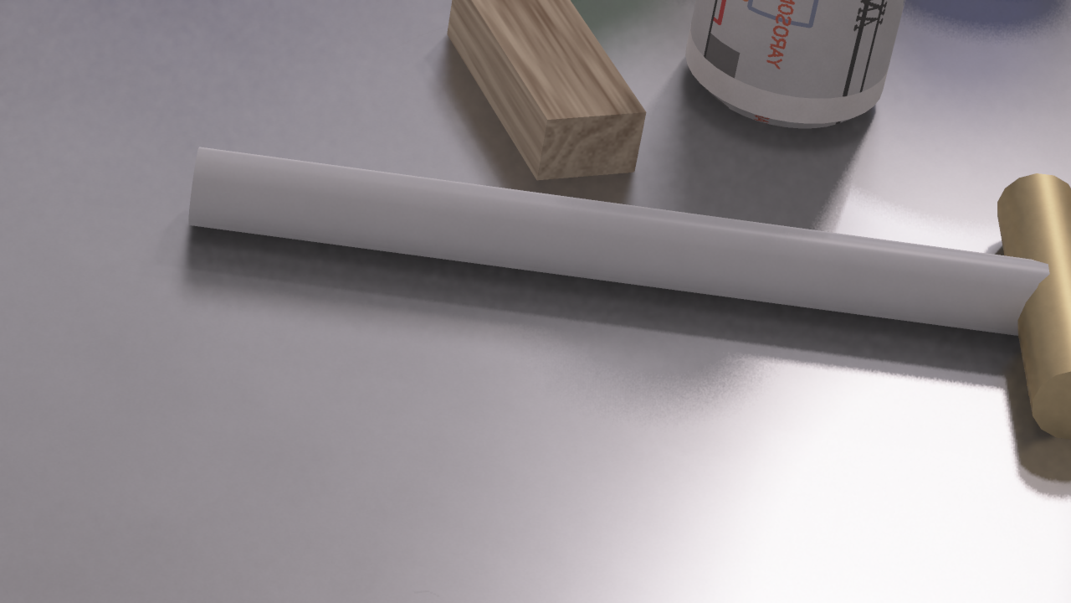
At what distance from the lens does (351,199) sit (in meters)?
0.971

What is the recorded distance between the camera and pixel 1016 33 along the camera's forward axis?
3.824 feet

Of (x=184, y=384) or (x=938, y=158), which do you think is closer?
(x=184, y=384)

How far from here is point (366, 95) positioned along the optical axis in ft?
3.488

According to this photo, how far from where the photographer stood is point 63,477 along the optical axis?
2.876ft

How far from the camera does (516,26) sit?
3.504ft

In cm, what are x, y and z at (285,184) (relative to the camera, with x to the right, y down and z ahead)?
(-7.8, -3.7, 97.0)

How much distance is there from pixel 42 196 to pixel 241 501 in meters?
0.158

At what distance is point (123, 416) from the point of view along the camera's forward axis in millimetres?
903

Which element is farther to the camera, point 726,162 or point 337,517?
point 726,162

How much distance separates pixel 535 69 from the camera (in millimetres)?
1046

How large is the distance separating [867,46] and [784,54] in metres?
0.030

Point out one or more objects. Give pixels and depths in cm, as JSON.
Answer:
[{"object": "block", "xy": [550, 85], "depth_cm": 104.0}]

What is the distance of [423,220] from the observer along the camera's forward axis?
0.973 m

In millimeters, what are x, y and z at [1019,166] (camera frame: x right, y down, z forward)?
(170, -47, 1088)

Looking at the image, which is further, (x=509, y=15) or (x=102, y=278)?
(x=509, y=15)

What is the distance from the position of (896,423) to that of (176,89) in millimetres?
274

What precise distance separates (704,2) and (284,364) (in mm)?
234
